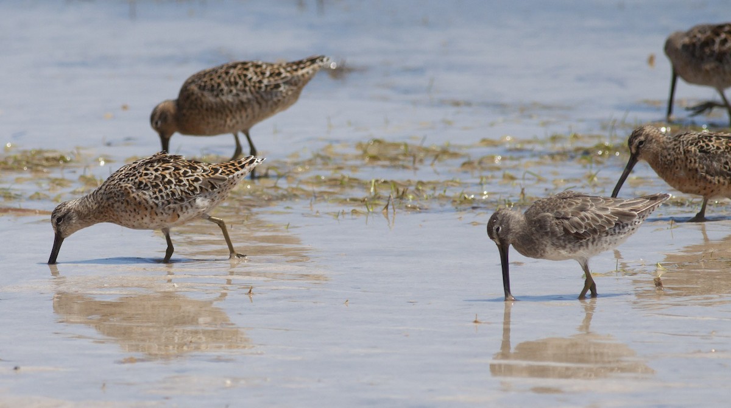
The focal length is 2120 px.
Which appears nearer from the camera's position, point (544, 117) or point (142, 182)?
point (142, 182)

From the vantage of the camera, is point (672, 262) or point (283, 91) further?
point (283, 91)

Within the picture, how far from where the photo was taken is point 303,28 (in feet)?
124

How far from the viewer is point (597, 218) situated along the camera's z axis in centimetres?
1166

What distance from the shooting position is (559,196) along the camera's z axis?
12.3 m

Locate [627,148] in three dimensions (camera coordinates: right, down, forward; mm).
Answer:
(2588, -550, 20875)

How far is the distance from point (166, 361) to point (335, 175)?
10302 mm

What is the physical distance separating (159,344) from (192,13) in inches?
1282

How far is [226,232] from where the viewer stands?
45.2ft

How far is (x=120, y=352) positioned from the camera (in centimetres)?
937

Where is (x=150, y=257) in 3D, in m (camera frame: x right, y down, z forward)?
(-1.41, 0.35, 13.81)

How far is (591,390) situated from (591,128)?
1528cm

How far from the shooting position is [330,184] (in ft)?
61.2

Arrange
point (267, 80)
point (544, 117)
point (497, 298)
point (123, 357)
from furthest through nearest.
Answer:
point (544, 117) → point (267, 80) → point (497, 298) → point (123, 357)

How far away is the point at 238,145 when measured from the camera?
21.1m

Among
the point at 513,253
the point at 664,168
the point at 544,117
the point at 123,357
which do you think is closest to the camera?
the point at 123,357

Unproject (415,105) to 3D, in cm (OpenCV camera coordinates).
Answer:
(63, -124, 2669)

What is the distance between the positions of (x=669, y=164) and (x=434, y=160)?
15.2 ft

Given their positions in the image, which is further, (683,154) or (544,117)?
(544,117)

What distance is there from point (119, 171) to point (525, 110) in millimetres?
11863

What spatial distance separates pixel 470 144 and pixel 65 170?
4.64 meters

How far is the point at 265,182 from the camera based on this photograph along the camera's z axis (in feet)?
62.6

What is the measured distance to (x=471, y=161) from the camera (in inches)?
797
